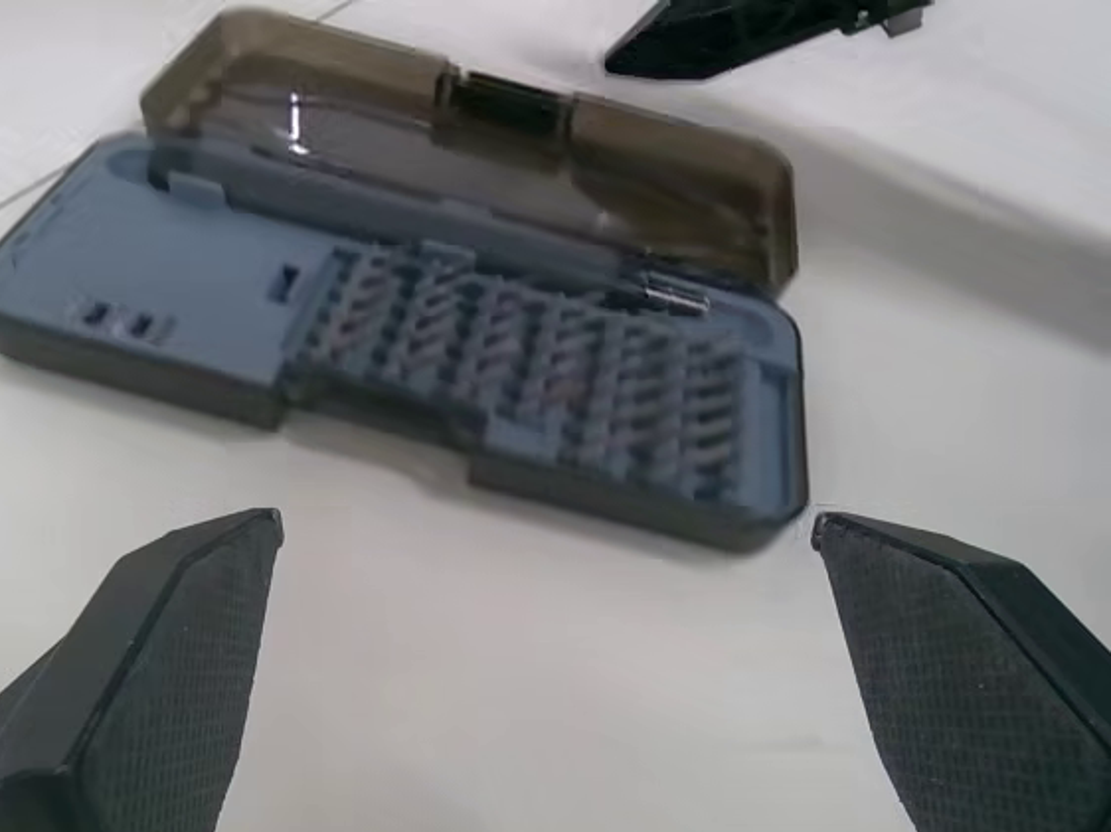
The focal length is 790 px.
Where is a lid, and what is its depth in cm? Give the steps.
Pixel: (323, 97)
Edge pixels: (172, 61), (794, 222)
Size in the image = √((794 - 172)² + (222 - 61)²) = 642 px
Real size ≈ 21.7 cm
Distance = focal length × real size / size in the image = 790 × 21.7 / 642 = 26.7 cm
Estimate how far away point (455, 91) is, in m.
0.276
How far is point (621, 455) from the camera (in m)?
0.183
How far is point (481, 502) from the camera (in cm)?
19.0
